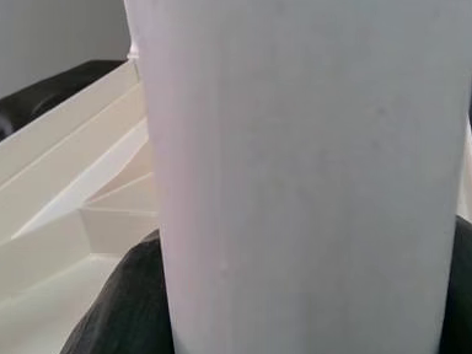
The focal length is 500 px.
Question: Distance of the leg at pixel column 303, row 182 relative to the spot at pixel column 374, row 54?
Answer: Roughly 1.5 cm

Question: how far is it the spot at pixel column 349, row 134 to the spot at pixel column 462, row 291
Answer: Roughly 2.6 cm

Question: The spot at pixel column 273, row 233 from the spot at pixel column 459, row 314, distance?
Answer: Roughly 2.6 cm

Question: Please tell me the depth of the spot at pixel column 383, row 105 as seen from the camera.
Answer: Roughly 5.2 cm

Question: how far away is the spot at pixel column 383, row 105 from the spot at pixel column 438, row 291
Answer: Roughly 2.4 cm

Question: the depth at the leg at pixel column 303, row 182?
Answer: Roughly 5.2 cm

